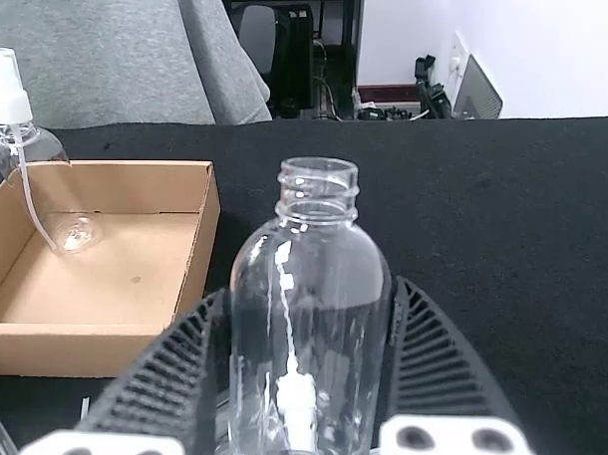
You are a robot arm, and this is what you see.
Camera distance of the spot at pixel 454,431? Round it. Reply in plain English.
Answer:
The spot at pixel 454,431 has a depth from the camera of 8 cm.
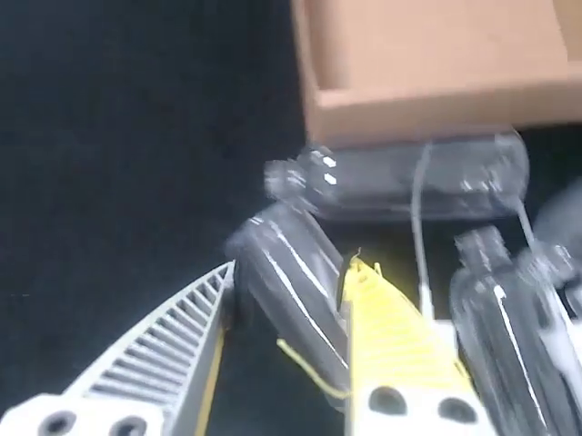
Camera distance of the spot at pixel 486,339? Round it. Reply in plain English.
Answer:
The spot at pixel 486,339 has a depth from the camera of 17 cm.
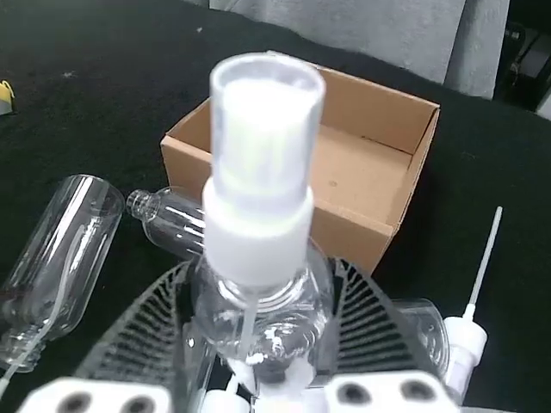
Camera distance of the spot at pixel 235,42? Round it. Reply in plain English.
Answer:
The spot at pixel 235,42 has a depth from the camera of 43 cm.
